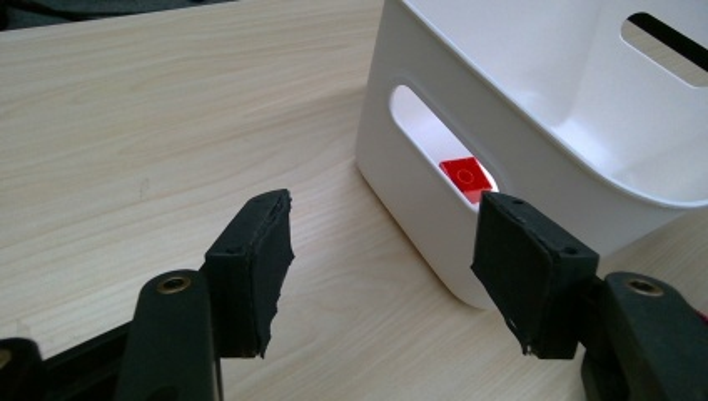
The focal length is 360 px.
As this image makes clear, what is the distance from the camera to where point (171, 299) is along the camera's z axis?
64 millimetres

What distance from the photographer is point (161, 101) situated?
1.005 ft

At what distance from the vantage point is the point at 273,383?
0.203m

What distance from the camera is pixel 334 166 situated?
297 millimetres

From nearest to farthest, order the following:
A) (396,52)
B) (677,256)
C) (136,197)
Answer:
1. (396,52)
2. (136,197)
3. (677,256)

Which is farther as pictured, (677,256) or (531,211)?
(677,256)

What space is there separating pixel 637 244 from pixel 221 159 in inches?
13.75

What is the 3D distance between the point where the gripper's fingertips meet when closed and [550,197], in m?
0.076

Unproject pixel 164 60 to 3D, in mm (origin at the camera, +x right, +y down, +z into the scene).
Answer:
(-176, -130, 334)

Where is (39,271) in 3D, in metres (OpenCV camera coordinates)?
(-0.189, 0.043, 0.216)

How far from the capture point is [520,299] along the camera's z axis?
0.081 metres

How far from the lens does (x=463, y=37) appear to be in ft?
0.913

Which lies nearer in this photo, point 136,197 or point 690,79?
point 136,197

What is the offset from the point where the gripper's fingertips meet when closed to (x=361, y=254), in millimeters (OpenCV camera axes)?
(-4, 31, 143)

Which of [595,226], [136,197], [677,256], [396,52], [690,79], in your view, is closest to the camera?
[595,226]

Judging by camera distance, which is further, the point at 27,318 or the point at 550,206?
the point at 27,318

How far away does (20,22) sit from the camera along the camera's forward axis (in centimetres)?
123.2

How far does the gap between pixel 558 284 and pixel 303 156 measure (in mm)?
247

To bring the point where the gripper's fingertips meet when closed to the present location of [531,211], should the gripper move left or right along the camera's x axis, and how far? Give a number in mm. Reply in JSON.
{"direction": "right", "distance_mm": 34}

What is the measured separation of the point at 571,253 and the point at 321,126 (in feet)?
0.885

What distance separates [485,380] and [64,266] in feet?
0.879

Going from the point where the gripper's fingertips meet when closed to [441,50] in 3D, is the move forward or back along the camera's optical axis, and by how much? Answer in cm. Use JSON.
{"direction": "forward", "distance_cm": 4.7}

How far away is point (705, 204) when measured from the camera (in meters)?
0.122

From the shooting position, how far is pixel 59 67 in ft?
1.015

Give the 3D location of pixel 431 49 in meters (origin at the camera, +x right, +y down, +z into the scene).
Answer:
(0.036, -0.070, 0.166)

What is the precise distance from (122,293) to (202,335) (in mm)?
201

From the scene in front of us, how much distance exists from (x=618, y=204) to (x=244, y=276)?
0.127 metres
